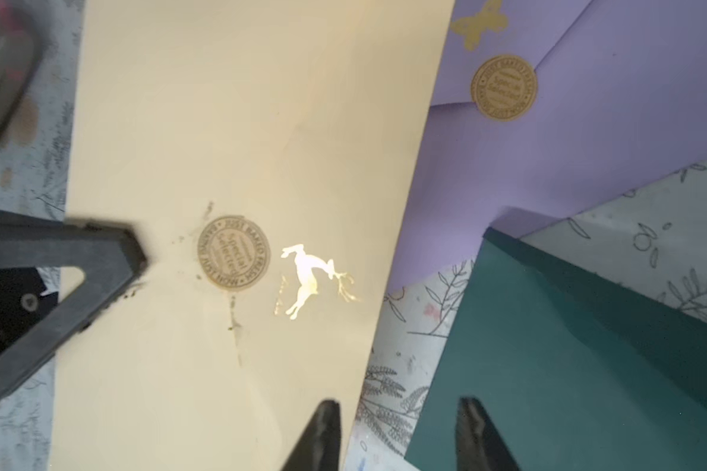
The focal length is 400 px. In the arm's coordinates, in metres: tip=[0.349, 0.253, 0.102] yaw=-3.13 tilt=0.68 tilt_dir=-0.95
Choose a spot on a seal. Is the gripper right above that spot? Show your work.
Seal: at (234, 250)
Spot straight below the gripper: (483, 334)
Error right in the picture ≈ -0.070 m
Error up in the picture ≈ 0.035 m
Picture right, in the arm's axes = (cos(yaw), sin(yaw)) = (cos(-3.13), sin(-3.13)) = (-1.000, -0.012)
Picture up, in the arm's axes = (-sin(yaw), cos(yaw)) = (0.012, -1.000)
Move = error right · picture right + error up · picture up = -0.070 · (-1.000, -0.012) + 0.035 · (0.012, -1.000) = (0.070, -0.034) m
Goal = tip + move = (0.349, 0.253) + (0.070, -0.034) = (0.419, 0.219) m
Distance to move = √(0.070² + (-0.034)²) = 0.078 m
Lined up (within 0.02 m)? 0.078 ≥ 0.02, so no
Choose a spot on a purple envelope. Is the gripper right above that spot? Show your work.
Purple envelope: at (697, 16)
Spot straight below the gripper: (483, 334)
Error right in the picture ≈ 0.079 m
Error up in the picture ≈ 0.113 m
Picture right, in the arm's axes = (cos(yaw), sin(yaw)) = (cos(-3.13), sin(-3.13)) = (-1.000, -0.012)
Picture up, in the arm's axes = (-sin(yaw), cos(yaw)) = (0.012, -1.000)
Move = error right · picture right + error up · picture up = 0.079 · (-1.000, -0.012) + 0.113 · (0.012, -1.000) = (-0.078, -0.114) m
Goal = tip + move = (0.349, 0.253) + (-0.078, -0.114) = (0.271, 0.139) m
Distance to move = √((-0.078)² + (-0.114)²) = 0.138 m
Lined up (within 0.02 m)? 0.138 ≥ 0.02, so no
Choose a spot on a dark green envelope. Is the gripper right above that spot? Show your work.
Dark green envelope: at (678, 439)
Spot straight below the gripper: (483, 334)
Error right in the picture ≈ 0.069 m
Error up in the picture ≈ -0.027 m
Picture right, in the arm's axes = (cos(yaw), sin(yaw)) = (cos(-3.13), sin(-3.13)) = (-1.000, -0.012)
Picture up, in the arm's axes = (-sin(yaw), cos(yaw)) = (0.012, -1.000)
Move = error right · picture right + error up · picture up = 0.069 · (-1.000, -0.012) + (-0.027) · (0.012, -1.000) = (-0.069, 0.026) m
Goal = tip + move = (0.349, 0.253) + (-0.069, 0.026) = (0.280, 0.279) m
Distance to move = √((-0.069)² + 0.026²) = 0.074 m
Lined up (within 0.02 m)? 0.074 ≥ 0.02, so no
